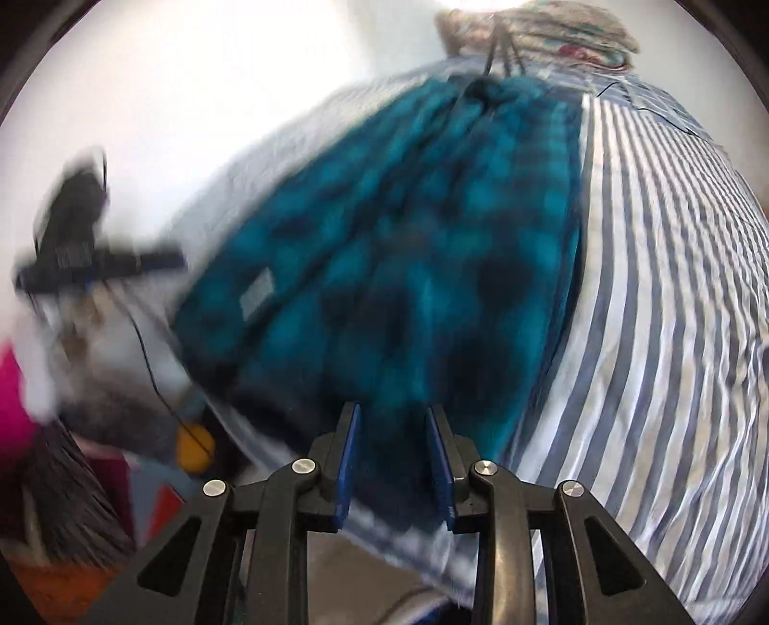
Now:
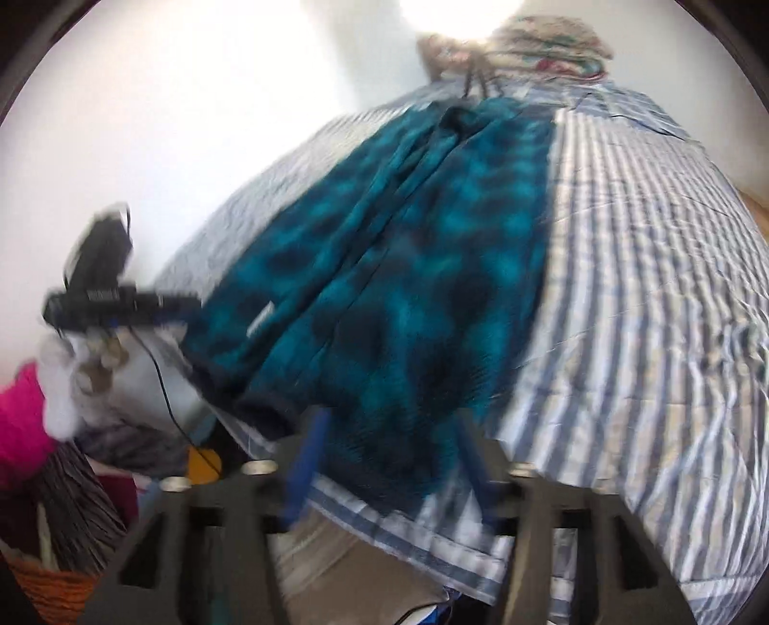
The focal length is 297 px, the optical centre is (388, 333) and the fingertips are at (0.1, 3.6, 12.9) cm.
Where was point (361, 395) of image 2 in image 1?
[376, 391]
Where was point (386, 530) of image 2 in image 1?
[399, 544]
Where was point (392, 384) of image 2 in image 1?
[412, 379]
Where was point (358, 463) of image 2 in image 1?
[372, 468]
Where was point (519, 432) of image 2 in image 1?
[554, 441]
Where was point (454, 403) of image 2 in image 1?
[483, 405]
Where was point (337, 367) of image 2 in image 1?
[348, 356]
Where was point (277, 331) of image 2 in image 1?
[276, 308]
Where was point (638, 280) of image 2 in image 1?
[673, 282]
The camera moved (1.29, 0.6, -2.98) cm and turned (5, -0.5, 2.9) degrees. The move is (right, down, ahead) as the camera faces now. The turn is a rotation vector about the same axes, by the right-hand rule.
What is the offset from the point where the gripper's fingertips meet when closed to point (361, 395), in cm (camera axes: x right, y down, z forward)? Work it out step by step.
Match in image 1: (376, 391)
Lens distortion: small
With the camera's turn undone = (376, 391) rotated by (-5, 0.5, -2.9) degrees = (382, 419)
Parallax in y = 419 - 395 = 24 px
Pixels from centre = 419 - 333 = 86 px
Depth = (focal length * move down - pixels from centre * move ahead) / parallax = (297 * 0.6 - 86 * (-2.98)) / 24 = (178.2 - (-256.28)) / 24 = 434.48 / 24 = 18.1 cm
Right of the camera = (x - centre x) * depth / focal length = (361 - 388) * 18.1 / 297 = -1.6 cm
Down from the camera = (y - centre y) * depth / focal length = (395 - 333) * 18.1 / 297 = 3.8 cm
From the fingertips = (right, down, depth) - fingertips = (-1.6, 3.8, 18.1) - (0.1, 3.6, 12.9) = (-1.7, 0.2, 5.2) cm
Between the fingers? no
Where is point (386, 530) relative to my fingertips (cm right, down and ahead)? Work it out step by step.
Match in image 1: (399, 544)
Lens distortion: too large to triangulate
Depth ~ 14.6 cm
Right of the camera ~ -0.1 cm
Down from the camera ~ 11.5 cm
From the fingertips = (right, down, depth) - fingertips = (-0.1, 11.5, 14.6) - (0.1, 3.6, 12.9) = (-0.2, 7.9, 1.7) cm
Between the fingers? no
